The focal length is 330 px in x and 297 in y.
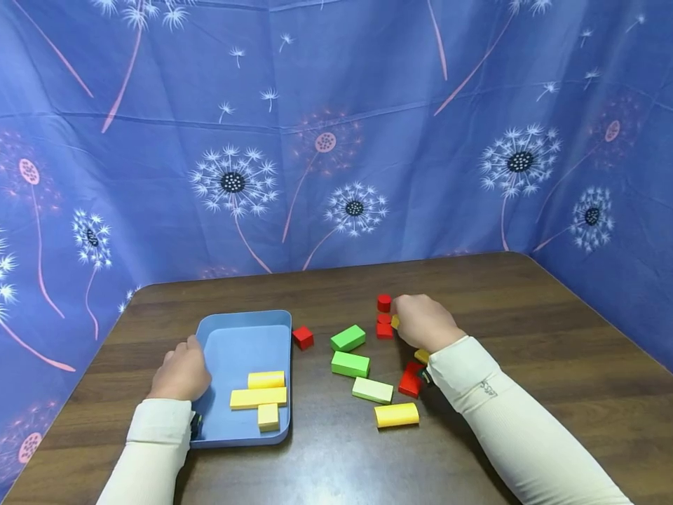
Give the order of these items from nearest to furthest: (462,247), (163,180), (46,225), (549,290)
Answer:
(46,225) < (163,180) < (549,290) < (462,247)

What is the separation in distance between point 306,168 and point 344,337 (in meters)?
0.382

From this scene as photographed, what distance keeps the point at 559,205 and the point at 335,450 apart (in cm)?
79.3

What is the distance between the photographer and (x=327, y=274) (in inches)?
33.57

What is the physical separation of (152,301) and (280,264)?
13.00 inches

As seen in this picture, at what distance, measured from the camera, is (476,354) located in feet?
1.440

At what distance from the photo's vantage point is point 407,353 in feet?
2.029

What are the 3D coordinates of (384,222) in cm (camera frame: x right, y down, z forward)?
(11.5, -7.9, 79.7)

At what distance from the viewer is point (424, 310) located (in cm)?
51.2

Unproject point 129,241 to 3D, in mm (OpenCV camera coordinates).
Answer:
(-481, -29, 712)

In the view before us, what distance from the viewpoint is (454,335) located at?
1.547 ft

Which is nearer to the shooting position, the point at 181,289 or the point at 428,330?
the point at 428,330

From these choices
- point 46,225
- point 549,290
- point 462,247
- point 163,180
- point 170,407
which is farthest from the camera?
point 462,247

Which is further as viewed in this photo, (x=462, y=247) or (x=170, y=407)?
(x=462, y=247)

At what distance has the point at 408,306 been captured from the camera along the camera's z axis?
52.4 centimetres

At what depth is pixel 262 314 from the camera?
65.5 centimetres

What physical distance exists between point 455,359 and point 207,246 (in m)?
0.586

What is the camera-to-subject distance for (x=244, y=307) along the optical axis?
2.360 ft

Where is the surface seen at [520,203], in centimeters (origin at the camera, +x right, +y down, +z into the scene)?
(44.0, -13.1, 83.2)

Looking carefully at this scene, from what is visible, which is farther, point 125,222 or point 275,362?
point 125,222

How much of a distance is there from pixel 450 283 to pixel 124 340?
2.381 feet

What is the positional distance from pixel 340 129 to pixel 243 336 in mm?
491

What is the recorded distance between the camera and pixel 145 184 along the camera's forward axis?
0.634 metres
